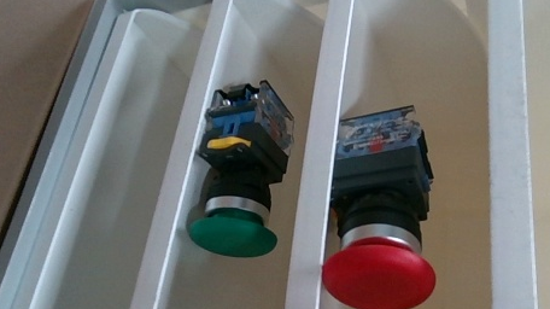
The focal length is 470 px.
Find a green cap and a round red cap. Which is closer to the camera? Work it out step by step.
Green cap: pixel (235, 232), depth ≈ 19.4 cm
Round red cap: pixel (374, 274), depth ≈ 15.0 cm
Depths: 15.0 < 19.4
Answer: round red cap
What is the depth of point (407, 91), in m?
0.288
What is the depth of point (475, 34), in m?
0.241
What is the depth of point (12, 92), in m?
0.221
